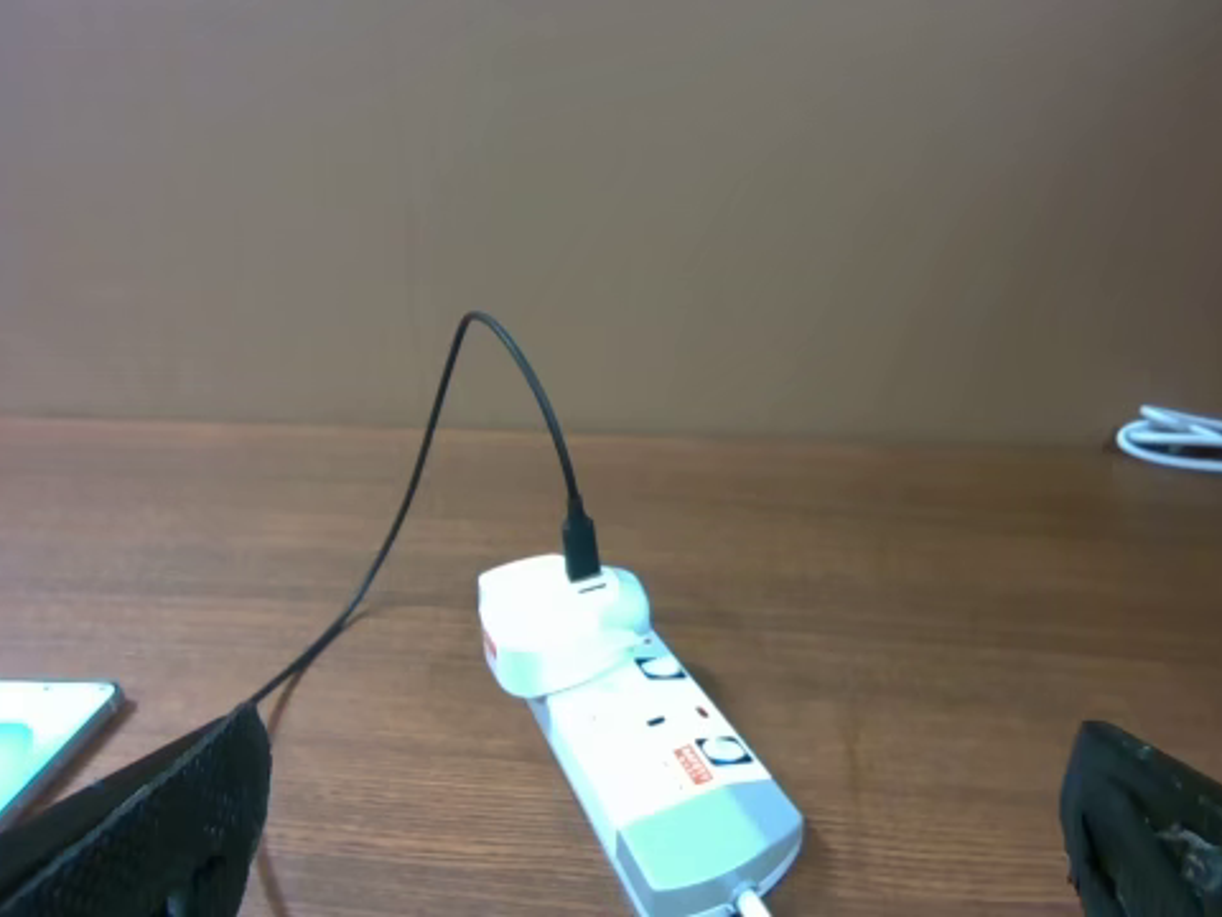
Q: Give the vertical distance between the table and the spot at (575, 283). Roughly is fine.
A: 12 centimetres.
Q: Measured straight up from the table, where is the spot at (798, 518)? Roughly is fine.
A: 0 centimetres.
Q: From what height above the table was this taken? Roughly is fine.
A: 26 centimetres.
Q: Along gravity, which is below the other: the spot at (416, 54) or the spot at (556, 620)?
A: The spot at (556, 620).
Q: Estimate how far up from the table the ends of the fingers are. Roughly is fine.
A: 19 centimetres.
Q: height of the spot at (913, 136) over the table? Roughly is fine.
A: 22 centimetres.
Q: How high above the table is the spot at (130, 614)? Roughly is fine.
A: 0 centimetres.
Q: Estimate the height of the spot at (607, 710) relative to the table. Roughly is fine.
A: 3 centimetres.
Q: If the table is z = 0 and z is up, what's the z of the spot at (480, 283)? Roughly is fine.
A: 12 centimetres.
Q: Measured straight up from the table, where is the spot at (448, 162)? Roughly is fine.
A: 20 centimetres.
